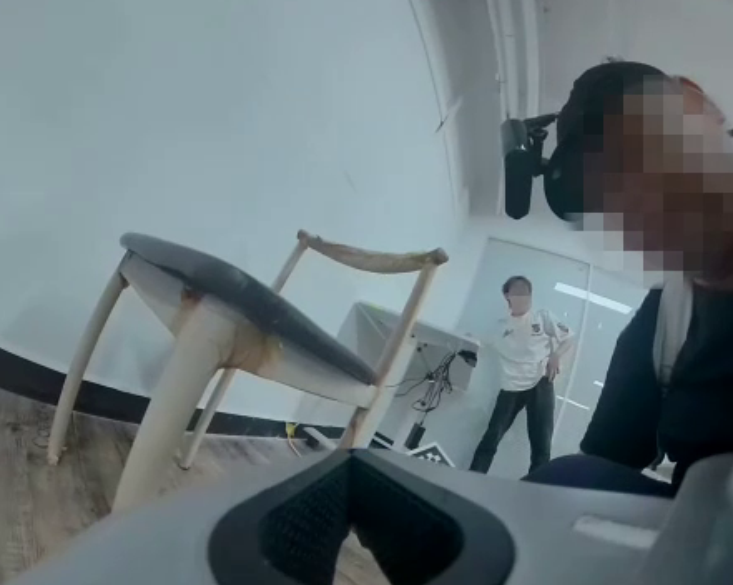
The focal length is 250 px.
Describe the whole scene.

A worn chair with a dark seat stands on a wood-look floor beside a plain pale wall. A person in dark clothing and dark headwear is close to the camera on the right, while another in a white shirt and dark trousers stands in the background near a glass panel. Loose cables hang by a pale box-like piece in the background, and part of a gripper shows along the bottom edge.

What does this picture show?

It shows a tilted, wide-angle view of a room with a chair near a pale wall and two people, one close to the camera and one standing farther back.

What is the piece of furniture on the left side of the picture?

It is a chair with a dark seat and light-coloured legs.

If you measured straight from point x=351, y=125 to the chair at x=240, y=306 with a ruler, what would you get?

It's about 102.6 centimeters.

Looking at this photo, what's the depth of point x=570, y=294?

Roughly 204.2 centimeters.

